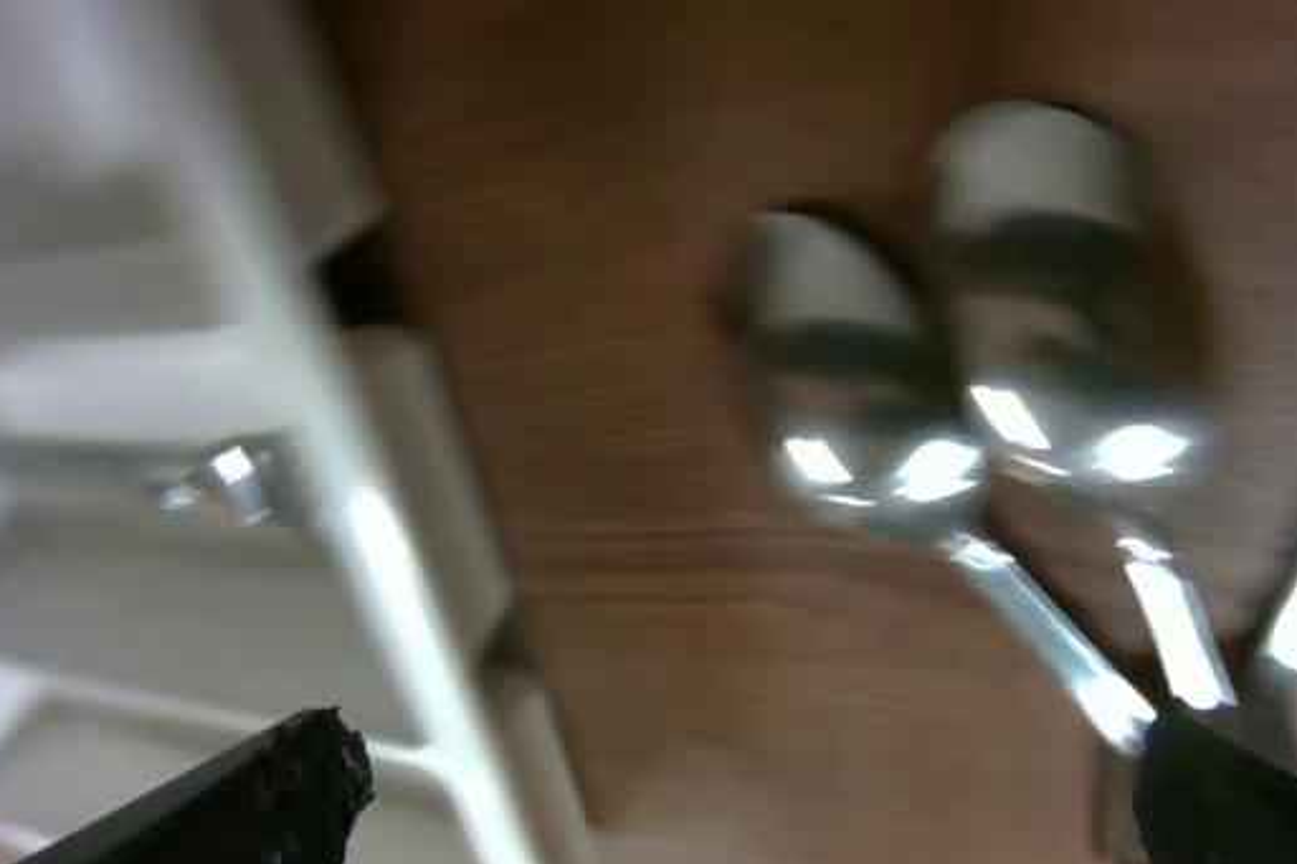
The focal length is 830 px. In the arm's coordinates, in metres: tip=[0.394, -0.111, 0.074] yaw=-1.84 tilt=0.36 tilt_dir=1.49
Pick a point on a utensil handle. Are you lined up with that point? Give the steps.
Utensil handle: pixel (1166, 594)
Spot straight below the gripper: (875, 469)
Gap right in the image ≈ 0.057 m
Gap up in the image ≈ -0.022 m
Image right, in the arm's axes = (cos(yaw), sin(yaw)) = (cos(-1.84), sin(-1.84)) = (-0.266, -0.964)
Image up, in the arm's axes = (-sin(yaw), cos(yaw)) = (0.964, -0.266)
Move = gap right × image right + gap up × image up = 0.057 × (-0.266, -0.964) + (-0.022) × (0.964, -0.266) = (-0.036, -0.049) m
New position = tip + move = (0.394, -0.111) + (-0.036, -0.049) = (0.358, -0.160) m
Length of the move = √((-0.036)² + (-0.049)²) = 0.061 m
Lined up (within 0.02 m)? 0.061 ≥ 0.02, so no
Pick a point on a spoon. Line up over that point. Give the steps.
Spoon: pixel (1088, 426)
Spot straight below the gripper: (875, 469)
Gap right in the image ≈ 0.035 m
Gap up in the image ≈ 0.018 m
Image right, in the arm's axes = (cos(yaw), sin(yaw)) = (cos(-1.84), sin(-1.84)) = (-0.266, -0.964)
Image up, in the arm's axes = (-sin(yaw), cos(yaw)) = (0.964, -0.266)
Move = gap right × image right + gap up × image up = 0.035 × (-0.266, -0.964) + 0.018 × (0.964, -0.266) = (0.008, -0.039) m
New position = tip + move = (0.394, -0.111) + (0.008, -0.039) = (0.402, -0.150) m
Length of the move = √(0.008² + (-0.039)²) = 0.040 m
Lined up to begin with (within 0.02 m)? 0.040 ≥ 0.02, so no
